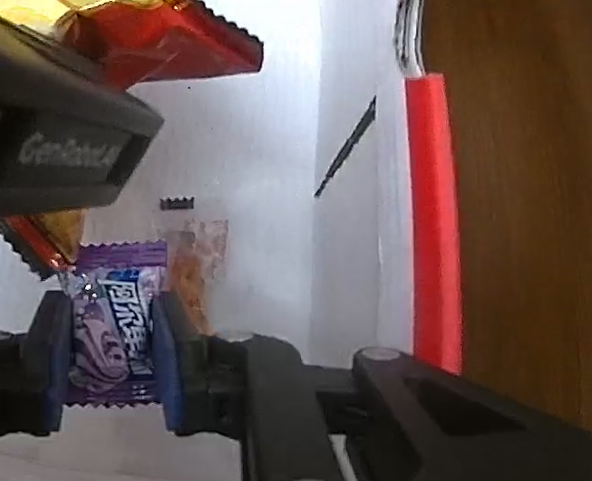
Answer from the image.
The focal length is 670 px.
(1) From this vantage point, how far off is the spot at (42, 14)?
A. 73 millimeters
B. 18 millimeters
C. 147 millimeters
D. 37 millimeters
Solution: C
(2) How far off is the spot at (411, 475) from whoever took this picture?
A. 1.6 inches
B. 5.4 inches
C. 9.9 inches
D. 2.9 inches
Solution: D
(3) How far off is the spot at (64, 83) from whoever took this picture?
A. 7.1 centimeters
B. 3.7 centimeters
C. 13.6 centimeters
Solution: A
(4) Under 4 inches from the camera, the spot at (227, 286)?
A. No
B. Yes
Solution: A
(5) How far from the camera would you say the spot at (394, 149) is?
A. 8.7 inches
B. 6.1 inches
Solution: B
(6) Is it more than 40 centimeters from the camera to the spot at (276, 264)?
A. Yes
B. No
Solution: B
